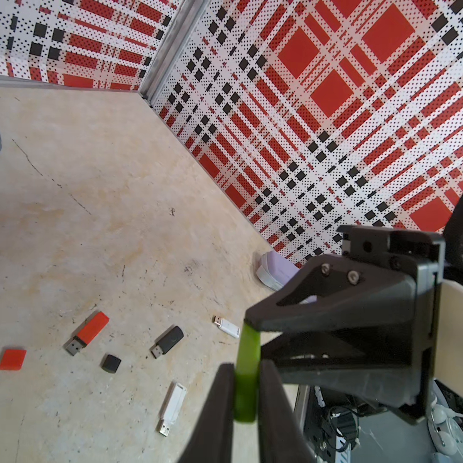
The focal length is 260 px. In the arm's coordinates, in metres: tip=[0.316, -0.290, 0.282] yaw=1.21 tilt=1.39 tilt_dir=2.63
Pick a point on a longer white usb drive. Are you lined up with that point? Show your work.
Longer white usb drive: at (172, 404)
Going straight down, the gripper lands at: (244, 375)
Error right in the picture: about 0.101 m (measured parallel to the ground, though from here the point appears left of the landing spot)
Error up in the picture: about 0.075 m (measured parallel to the ground, though from here the point appears below the landing spot)
Picture right, in the arm's axes = (cos(yaw), sin(yaw)) = (cos(1.21), sin(1.21)) = (0.353, 0.936)
Picture up, in the arm's axes = (-sin(yaw), cos(yaw)) = (-0.936, 0.353)
Move = error right * picture right + error up * picture up = 0.101 * (0.353, 0.936) + 0.075 * (-0.936, 0.353) = (-0.035, 0.121) m
Goal = tip + move = (0.316, -0.290) + (-0.035, 0.121) = (0.281, -0.169) m
Distance to move = sqrt((-0.035)^2 + 0.121^2) = 0.126 m
Lined up (within 0.02 m)? 0.126 >= 0.02, so no
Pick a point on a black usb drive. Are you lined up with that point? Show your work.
Black usb drive: at (167, 345)
Going straight down, the gripper lands at: (244, 375)
Error right in the picture: about 0.077 m (measured parallel to the ground, though from here the point appears left of the landing spot)
Error up in the picture: about 0.137 m
Picture right, in the arm's axes = (cos(yaw), sin(yaw)) = (cos(1.21), sin(1.21)) = (0.353, 0.936)
Picture up, in the arm's axes = (-sin(yaw), cos(yaw)) = (-0.936, 0.353)
Move = error right * picture right + error up * picture up = 0.077 * (0.353, 0.936) + 0.137 * (-0.936, 0.353) = (-0.101, 0.120) m
Goal = tip + move = (0.316, -0.290) + (-0.101, 0.120) = (0.215, -0.170) m
Distance to move = sqrt((-0.101)^2 + 0.120^2) = 0.157 m
Lined up (within 0.02 m)? 0.157 >= 0.02, so no
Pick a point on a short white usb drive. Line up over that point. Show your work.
Short white usb drive: at (226, 325)
Going straight down, the gripper lands at: (244, 375)
Error right in the picture: about 0.175 m (measured parallel to the ground, though from here the point appears left of the landing spot)
Error up in the picture: about 0.202 m
Picture right, in the arm's axes = (cos(yaw), sin(yaw)) = (cos(1.21), sin(1.21)) = (0.353, 0.936)
Picture up, in the arm's axes = (-sin(yaw), cos(yaw)) = (-0.936, 0.353)
Move = error right * picture right + error up * picture up = 0.175 * (0.353, 0.936) + 0.202 * (-0.936, 0.353) = (-0.127, 0.235) m
Goal = tip + move = (0.316, -0.290) + (-0.127, 0.235) = (0.189, -0.055) m
Distance to move = sqrt((-0.127)^2 + 0.235^2) = 0.267 m
Lined up before moving (within 0.02 m)? 0.267 >= 0.02, so no
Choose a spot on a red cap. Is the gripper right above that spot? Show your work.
Red cap: at (12, 359)
Going straight down, the gripper lands at: (244, 375)
Error right in the picture: about -0.077 m
Error up in the picture: about 0.077 m
Picture right, in the arm's axes = (cos(yaw), sin(yaw)) = (cos(1.21), sin(1.21)) = (0.353, 0.936)
Picture up, in the arm's axes = (-sin(yaw), cos(yaw)) = (-0.936, 0.353)
Move = error right * picture right + error up * picture up = -0.077 * (0.353, 0.936) + 0.077 * (-0.936, 0.353) = (-0.099, -0.045) m
Goal = tip + move = (0.316, -0.290) + (-0.099, -0.045) = (0.217, -0.335) m
Distance to move = sqrt((-0.099)^2 + (-0.045)^2) = 0.109 m
Lined up (within 0.02 m)? 0.109 >= 0.02, so no
